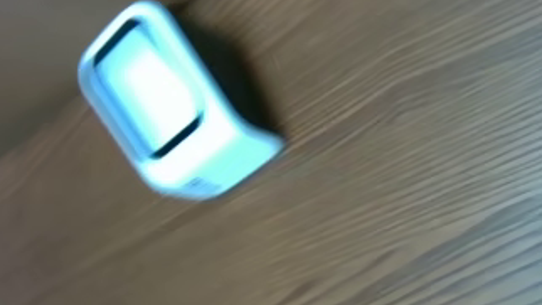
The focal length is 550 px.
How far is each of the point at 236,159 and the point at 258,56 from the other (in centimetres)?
8.7

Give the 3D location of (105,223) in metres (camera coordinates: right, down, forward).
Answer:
(-0.155, 0.069, 0.556)

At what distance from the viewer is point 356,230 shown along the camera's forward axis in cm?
37.3

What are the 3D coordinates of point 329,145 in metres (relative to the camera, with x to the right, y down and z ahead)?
(0.042, -0.005, 0.392)

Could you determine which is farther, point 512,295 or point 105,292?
point 105,292

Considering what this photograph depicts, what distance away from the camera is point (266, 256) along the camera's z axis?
0.423m

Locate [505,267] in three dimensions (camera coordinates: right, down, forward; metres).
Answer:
(0.140, 0.068, 0.303)

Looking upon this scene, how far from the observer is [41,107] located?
61.1 cm

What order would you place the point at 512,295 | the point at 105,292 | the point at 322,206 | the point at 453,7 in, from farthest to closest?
1. the point at 105,292
2. the point at 322,206
3. the point at 453,7
4. the point at 512,295

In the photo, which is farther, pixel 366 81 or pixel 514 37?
pixel 366 81

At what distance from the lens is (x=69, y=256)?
1.941 feet

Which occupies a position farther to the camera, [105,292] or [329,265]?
[105,292]

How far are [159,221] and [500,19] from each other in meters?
0.333

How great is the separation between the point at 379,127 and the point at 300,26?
0.335ft

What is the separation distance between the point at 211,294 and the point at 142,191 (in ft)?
0.396

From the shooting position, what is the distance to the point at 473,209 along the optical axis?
31.9 cm

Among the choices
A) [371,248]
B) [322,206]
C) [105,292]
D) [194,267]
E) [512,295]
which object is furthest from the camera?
[105,292]

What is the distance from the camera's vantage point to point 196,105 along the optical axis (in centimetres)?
38.3

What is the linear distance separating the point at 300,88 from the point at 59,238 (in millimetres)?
334

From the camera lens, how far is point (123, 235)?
53.7 cm

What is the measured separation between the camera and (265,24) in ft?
1.432

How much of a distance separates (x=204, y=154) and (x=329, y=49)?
0.114 m

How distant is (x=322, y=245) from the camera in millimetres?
391
